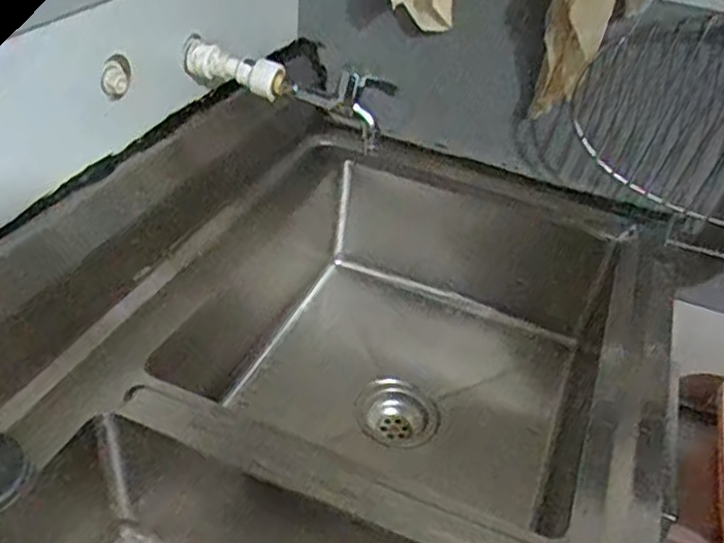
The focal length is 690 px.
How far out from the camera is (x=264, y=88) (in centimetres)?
79.1

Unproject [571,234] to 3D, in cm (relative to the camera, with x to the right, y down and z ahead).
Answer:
(32.7, -5.7, 108.3)

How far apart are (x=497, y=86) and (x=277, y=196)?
386mm

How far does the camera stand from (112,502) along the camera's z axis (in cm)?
69.7

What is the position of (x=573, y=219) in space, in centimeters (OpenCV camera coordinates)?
(32.5, -8.0, 106.5)

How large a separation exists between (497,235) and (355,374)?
1.077ft

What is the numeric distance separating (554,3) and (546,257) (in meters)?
0.53

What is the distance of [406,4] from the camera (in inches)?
37.70

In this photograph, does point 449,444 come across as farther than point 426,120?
No

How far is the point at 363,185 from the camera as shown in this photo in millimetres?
1129

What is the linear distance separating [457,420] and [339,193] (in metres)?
0.39

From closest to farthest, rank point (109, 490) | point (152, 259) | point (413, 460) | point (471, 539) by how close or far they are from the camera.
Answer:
1. point (471, 539)
2. point (109, 490)
3. point (152, 259)
4. point (413, 460)

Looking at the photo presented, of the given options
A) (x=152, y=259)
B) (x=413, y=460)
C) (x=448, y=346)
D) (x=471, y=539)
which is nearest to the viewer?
(x=471, y=539)

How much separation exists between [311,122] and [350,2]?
189 mm

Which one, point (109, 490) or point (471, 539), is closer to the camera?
point (471, 539)

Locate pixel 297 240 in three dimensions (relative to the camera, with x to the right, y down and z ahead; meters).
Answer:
(-0.105, -0.052, 1.141)

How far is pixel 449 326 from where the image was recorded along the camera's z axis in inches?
43.43

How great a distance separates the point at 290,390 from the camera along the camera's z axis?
1085mm

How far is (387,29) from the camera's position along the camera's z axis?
1026 mm

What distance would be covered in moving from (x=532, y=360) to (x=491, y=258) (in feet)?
0.68

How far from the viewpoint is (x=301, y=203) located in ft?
3.64

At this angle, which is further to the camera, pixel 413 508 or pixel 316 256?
pixel 316 256

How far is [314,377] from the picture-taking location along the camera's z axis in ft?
3.64
